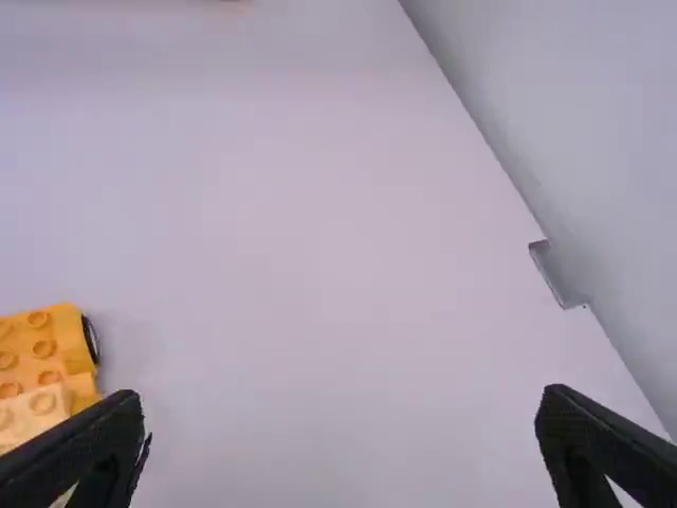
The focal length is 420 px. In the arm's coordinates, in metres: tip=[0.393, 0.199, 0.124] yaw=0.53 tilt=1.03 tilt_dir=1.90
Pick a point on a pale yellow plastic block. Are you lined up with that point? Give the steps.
Pale yellow plastic block: at (38, 410)
Where the gripper would land if lowered vertically: (254, 469)
Offset right in the image ≈ -0.101 m
Offset up in the image ≈ 0.018 m
Image right, in the arm's axes = (cos(yaw), sin(yaw)) = (cos(0.53), sin(0.53)) = (0.863, 0.506)
Image up, in the arm's axes = (-sin(yaw), cos(yaw)) = (-0.506, 0.863)
Move = offset right × image right + offset up × image up = -0.101 × (0.863, 0.506) + 0.018 × (-0.506, 0.863) = (-0.096, -0.036) m
Goal = tip + move = (0.393, 0.199) + (-0.096, -0.036) = (0.297, 0.163) m
Distance to move = √((-0.096)² + (-0.036)²) = 0.103 m
Lined up (within 0.02 m)? 0.103 ≥ 0.02, so no
